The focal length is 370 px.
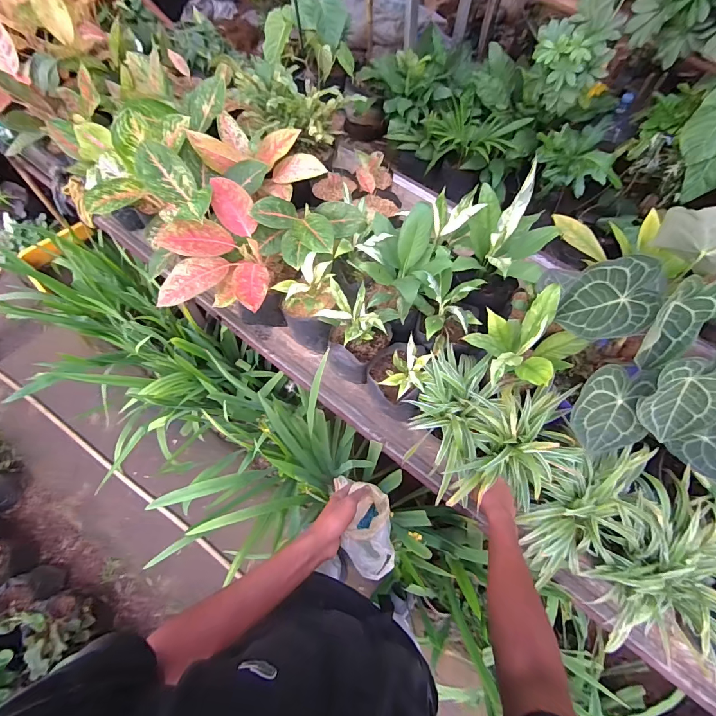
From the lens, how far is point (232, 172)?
3.035 feet

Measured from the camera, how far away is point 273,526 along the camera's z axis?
1.002 meters

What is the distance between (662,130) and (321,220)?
65.71 inches

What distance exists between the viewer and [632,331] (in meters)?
0.613

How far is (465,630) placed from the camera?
2.695 feet

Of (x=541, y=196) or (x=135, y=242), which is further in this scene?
(x=541, y=196)

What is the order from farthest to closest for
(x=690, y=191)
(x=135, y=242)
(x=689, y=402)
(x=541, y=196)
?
(x=541, y=196)
(x=690, y=191)
(x=135, y=242)
(x=689, y=402)

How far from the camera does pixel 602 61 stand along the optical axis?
1346 mm

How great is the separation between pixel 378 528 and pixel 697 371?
56.8 cm

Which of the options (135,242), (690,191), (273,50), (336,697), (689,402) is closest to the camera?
(336,697)

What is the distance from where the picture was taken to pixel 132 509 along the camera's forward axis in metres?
1.463

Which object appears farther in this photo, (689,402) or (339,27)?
(339,27)

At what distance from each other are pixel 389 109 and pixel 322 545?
2.237m

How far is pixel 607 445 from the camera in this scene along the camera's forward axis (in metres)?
0.703

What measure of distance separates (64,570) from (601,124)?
9.524 ft

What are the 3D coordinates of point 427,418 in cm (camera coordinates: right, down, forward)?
(15.0, 13.2, 81.2)

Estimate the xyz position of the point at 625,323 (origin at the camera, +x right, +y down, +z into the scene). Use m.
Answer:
(0.449, -0.058, 0.627)

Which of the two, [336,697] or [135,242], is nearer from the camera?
[336,697]

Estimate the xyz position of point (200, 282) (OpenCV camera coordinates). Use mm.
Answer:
(-349, -168, 829)

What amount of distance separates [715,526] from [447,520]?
0.689 metres

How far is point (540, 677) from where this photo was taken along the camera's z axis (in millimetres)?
414

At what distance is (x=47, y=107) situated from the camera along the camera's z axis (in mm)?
1117

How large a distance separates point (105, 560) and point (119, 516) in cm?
16.5
